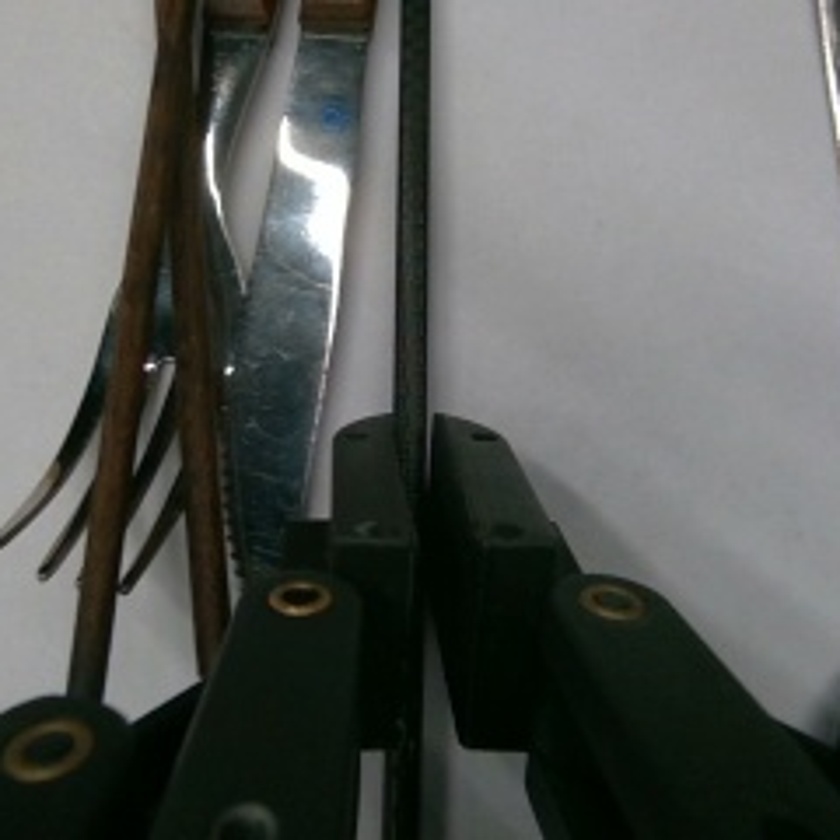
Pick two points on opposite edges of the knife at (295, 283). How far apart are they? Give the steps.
Actual span ≈ 1.5 cm
Endpoints: (249, 276), (339, 291)
Span in the image = √((339 - 249)² + (291 - 276)²) = 91 px
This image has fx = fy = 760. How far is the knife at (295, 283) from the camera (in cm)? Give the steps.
Distance from the camera = focal length · actual span / span in the image = 760 · 1.5 / 91 = 12.5 cm
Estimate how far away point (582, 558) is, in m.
0.11
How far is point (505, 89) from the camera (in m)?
0.14
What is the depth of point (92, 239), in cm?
13.0
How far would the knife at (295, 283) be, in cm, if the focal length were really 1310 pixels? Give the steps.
Distance from the camera = focal length · actual span / span in the image = 1310 · 1.5 / 91 = 21.6 cm
